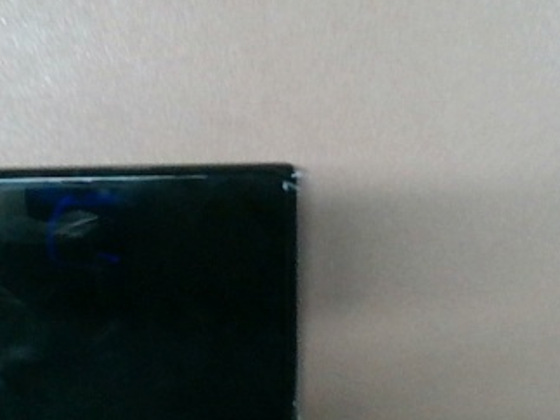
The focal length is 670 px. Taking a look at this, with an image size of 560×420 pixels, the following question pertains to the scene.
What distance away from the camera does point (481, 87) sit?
0.550 ft

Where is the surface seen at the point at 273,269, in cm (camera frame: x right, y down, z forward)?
(-0.1, 1.1, 12.0)

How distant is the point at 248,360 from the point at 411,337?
6.1cm

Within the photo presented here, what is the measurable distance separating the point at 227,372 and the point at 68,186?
4.4 cm

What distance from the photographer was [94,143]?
0.147 m

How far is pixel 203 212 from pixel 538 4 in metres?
0.101

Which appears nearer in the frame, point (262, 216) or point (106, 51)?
point (262, 216)

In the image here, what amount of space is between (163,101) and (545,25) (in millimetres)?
91

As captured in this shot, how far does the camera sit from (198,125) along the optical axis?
0.152 meters

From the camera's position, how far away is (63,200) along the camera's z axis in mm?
113

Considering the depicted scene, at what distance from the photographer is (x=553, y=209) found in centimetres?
17.5

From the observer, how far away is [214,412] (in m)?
0.122

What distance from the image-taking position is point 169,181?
4.56 inches

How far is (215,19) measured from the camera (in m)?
0.150

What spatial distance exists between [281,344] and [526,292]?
81 mm

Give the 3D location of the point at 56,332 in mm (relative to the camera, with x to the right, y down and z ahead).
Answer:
(-40, 22, 115)

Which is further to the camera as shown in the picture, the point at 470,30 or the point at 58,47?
the point at 470,30

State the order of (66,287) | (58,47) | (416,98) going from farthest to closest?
(416,98)
(58,47)
(66,287)

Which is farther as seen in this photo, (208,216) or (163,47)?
(163,47)

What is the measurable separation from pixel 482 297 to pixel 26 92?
0.119 metres

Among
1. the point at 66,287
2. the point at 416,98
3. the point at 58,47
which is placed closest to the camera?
the point at 66,287

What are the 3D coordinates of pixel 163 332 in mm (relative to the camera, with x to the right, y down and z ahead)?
(-21, 22, 118)

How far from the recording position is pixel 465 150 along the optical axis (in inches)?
6.62
